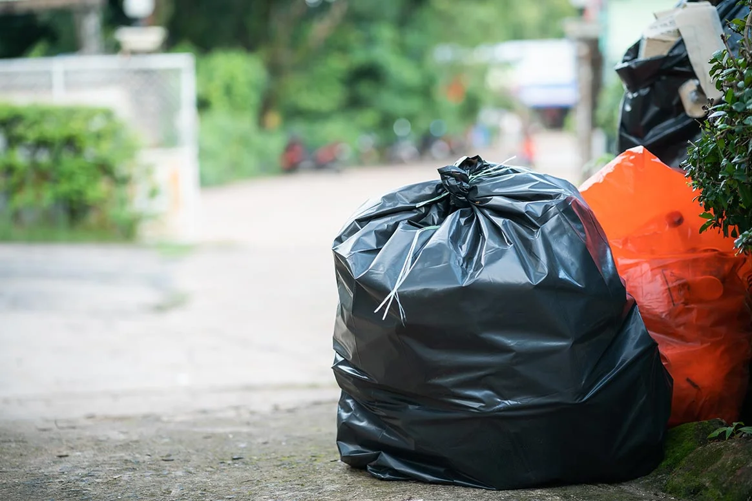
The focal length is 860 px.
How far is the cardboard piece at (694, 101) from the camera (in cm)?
315.6
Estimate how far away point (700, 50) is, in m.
3.082
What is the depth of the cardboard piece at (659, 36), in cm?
322.3
